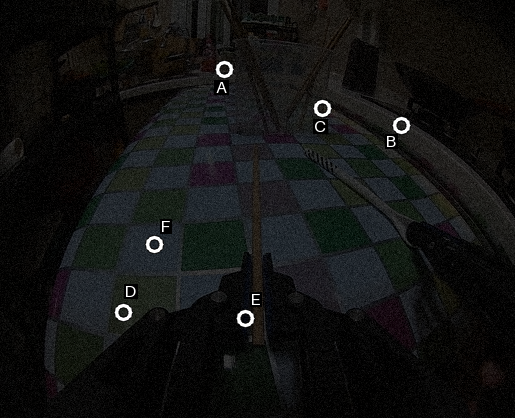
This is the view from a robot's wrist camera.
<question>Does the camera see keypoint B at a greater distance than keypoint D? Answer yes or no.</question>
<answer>yes</answer>
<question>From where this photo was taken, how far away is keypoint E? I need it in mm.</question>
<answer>approx. 68 millimetres</answer>
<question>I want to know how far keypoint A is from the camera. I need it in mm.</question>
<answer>approx. 1101 millimetres</answer>
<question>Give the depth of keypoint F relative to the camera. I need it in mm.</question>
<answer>approx. 136 millimetres</answer>
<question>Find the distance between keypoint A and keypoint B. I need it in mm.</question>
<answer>approx. 1233 millimetres</answer>
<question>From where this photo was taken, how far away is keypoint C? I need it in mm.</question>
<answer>approx. 287 millimetres</answer>
